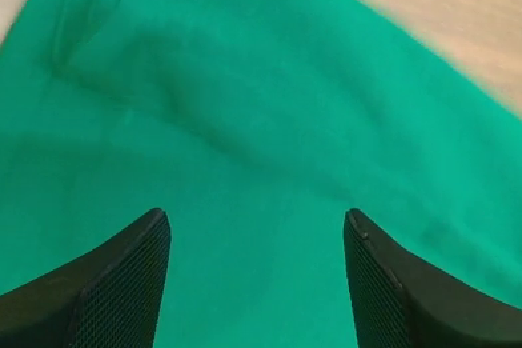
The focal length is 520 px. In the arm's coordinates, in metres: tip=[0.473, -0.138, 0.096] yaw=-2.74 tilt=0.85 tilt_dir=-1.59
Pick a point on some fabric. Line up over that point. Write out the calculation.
Fabric: pixel (181, 70)
Where the gripper would land: (185, 175)
Gap right in the image ≈ -0.001 m
Gap up in the image ≈ 0.044 m
Image right, in the arm's axes = (cos(yaw), sin(yaw)) = (cos(-2.74), sin(-2.74)) = (-0.920, -0.391)
Image up, in the arm's axes = (-sin(yaw), cos(yaw)) = (0.391, -0.920)
Move = gap right × image right + gap up × image up = -0.001 × (-0.920, -0.391) + 0.044 × (0.391, -0.920) = (0.018, -0.040) m
Goal = tip + move = (0.473, -0.138) + (0.018, -0.040) = (0.491, -0.178) m
Distance to move = √(0.018² + (-0.040)²) = 0.044 m
Already lined up (within 0.02 m)? 0.044 ≥ 0.02, so no
